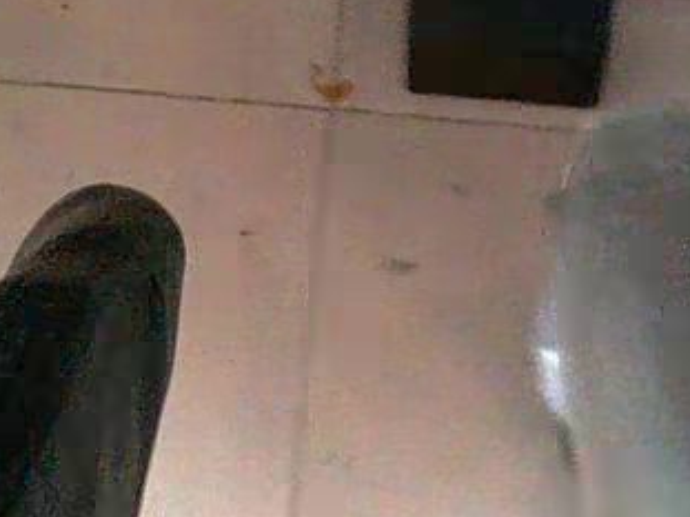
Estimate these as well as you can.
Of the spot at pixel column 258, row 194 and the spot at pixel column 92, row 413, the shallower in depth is the spot at pixel column 92, row 413.
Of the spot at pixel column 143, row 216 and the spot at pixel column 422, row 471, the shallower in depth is the spot at pixel column 143, row 216.
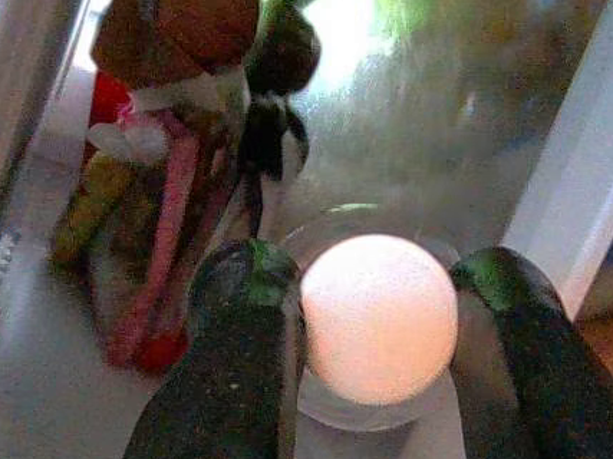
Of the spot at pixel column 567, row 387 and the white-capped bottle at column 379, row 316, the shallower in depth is the spot at pixel column 567, row 387.
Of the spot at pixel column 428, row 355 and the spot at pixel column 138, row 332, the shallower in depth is the spot at pixel column 428, row 355.
